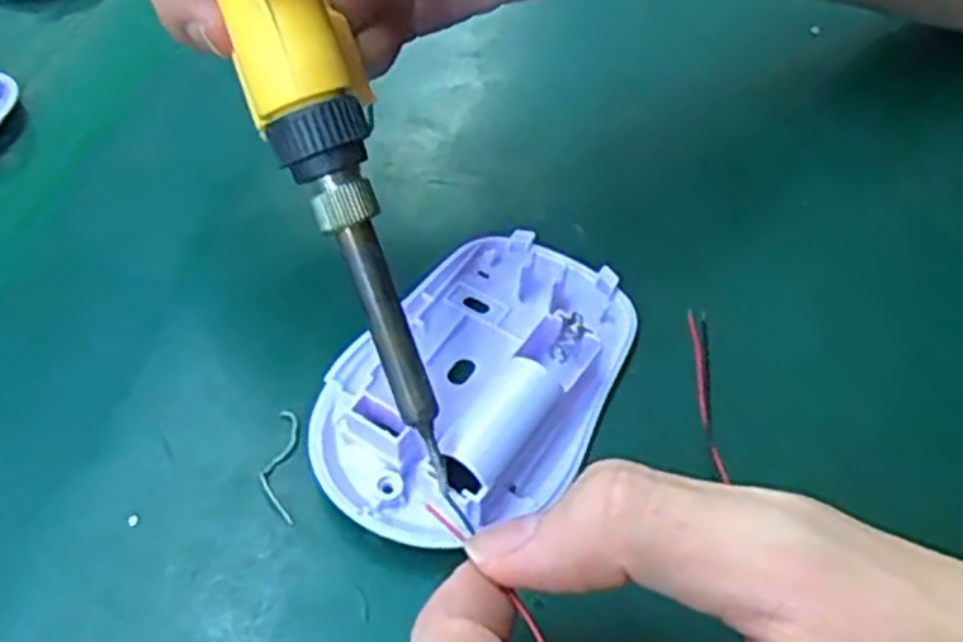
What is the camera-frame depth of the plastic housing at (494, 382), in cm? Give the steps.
Edge pixels: (346, 517), (615, 273)
Real size across the view: about 8.9 cm
Size in pixels = sqrt((615 - 346)^2 + (517 - 273)^2) = 363 px
Focal length: about 890 px
Depth = focal length * real size / size in pixels = 890 * 8.9 / 363 = 21.8 cm
